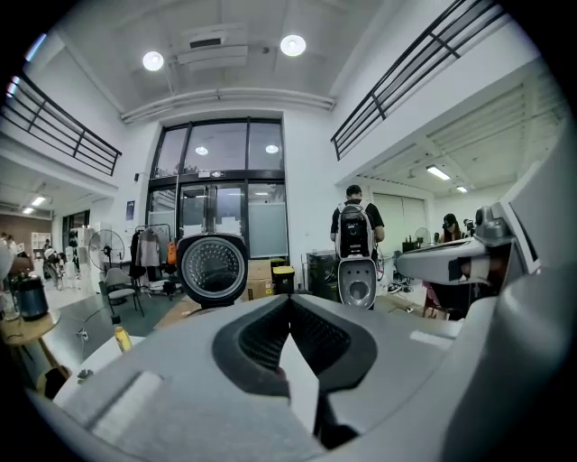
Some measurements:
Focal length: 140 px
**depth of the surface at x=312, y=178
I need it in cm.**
About 300.2 cm from the camera.

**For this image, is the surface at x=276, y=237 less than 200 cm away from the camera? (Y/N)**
N

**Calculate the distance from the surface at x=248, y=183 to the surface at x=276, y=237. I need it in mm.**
Just about 1411 mm.

